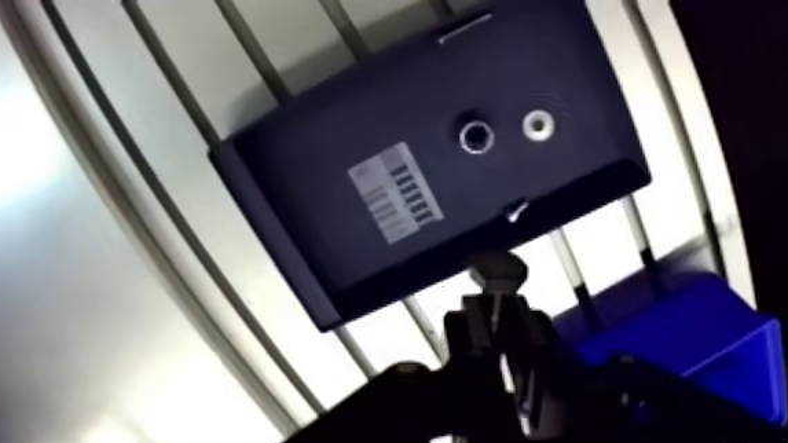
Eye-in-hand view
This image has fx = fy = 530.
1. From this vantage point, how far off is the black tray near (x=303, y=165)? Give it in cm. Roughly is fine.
~29 centimetres.
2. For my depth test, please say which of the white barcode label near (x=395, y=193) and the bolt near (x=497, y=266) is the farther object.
The white barcode label.
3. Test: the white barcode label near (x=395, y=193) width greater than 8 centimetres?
No.
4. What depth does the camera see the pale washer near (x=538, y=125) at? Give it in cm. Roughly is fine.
~28 centimetres.
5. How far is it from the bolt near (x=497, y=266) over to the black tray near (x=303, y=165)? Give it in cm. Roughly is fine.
~16 centimetres.
